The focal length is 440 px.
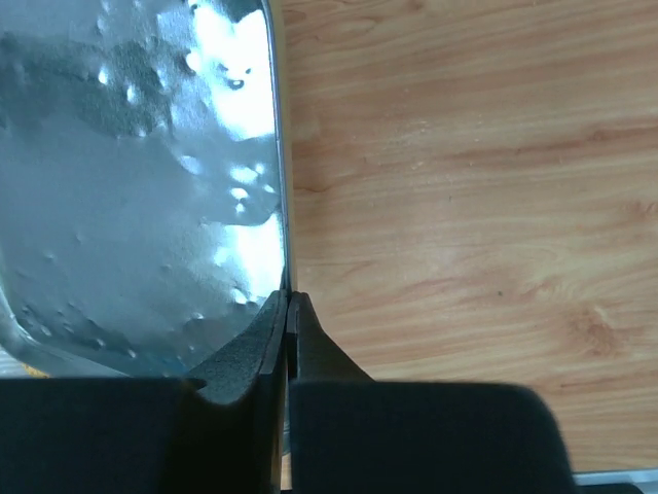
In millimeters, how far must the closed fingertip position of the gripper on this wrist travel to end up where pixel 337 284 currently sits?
201

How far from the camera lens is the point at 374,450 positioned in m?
0.03

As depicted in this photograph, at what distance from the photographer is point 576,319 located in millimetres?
340

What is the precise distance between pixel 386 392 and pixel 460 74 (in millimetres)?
330

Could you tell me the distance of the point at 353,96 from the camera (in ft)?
1.08

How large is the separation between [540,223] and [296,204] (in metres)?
0.18

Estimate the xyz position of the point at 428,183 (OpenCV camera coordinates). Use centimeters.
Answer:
(7.4, -4.7, 33.3)

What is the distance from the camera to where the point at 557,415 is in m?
0.35

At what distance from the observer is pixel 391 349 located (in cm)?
35.3

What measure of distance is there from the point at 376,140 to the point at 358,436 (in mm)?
316

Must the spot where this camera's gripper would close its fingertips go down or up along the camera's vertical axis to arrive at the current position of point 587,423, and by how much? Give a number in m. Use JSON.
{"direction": "down", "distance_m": 0.118}

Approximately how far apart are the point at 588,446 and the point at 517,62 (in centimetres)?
29.7

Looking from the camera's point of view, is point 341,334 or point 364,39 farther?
point 341,334

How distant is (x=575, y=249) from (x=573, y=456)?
0.17 m

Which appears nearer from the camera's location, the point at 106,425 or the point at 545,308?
the point at 106,425

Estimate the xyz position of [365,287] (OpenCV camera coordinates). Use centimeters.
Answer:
(2.8, 3.1, 34.7)

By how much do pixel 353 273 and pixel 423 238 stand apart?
2.34 inches

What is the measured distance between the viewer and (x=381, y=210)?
338 millimetres

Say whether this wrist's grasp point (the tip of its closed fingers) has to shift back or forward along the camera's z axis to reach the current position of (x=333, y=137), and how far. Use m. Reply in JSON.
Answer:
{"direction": "forward", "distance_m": 0.184}

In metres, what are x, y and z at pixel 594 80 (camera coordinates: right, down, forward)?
(0.186, -0.117, 0.316)

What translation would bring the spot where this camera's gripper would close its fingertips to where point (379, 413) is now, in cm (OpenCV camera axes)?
(1.7, -0.6, -11.6)

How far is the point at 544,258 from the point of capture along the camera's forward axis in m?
0.34

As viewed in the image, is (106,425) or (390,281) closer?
(106,425)

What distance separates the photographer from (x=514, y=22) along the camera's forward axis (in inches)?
12.35

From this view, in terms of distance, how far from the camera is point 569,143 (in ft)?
1.06
